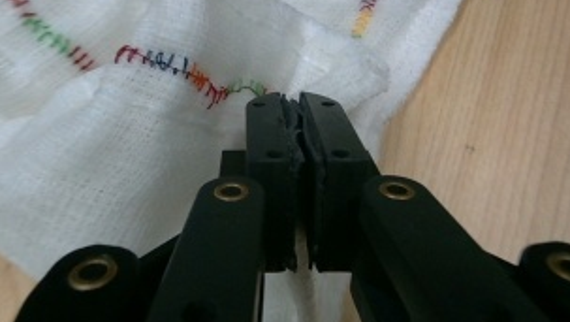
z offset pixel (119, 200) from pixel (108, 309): 4.4 cm.
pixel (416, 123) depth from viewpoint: 13.3 cm.
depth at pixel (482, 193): 12.4 cm.
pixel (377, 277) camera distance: 7.8 cm.
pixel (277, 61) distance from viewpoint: 12.3 cm.
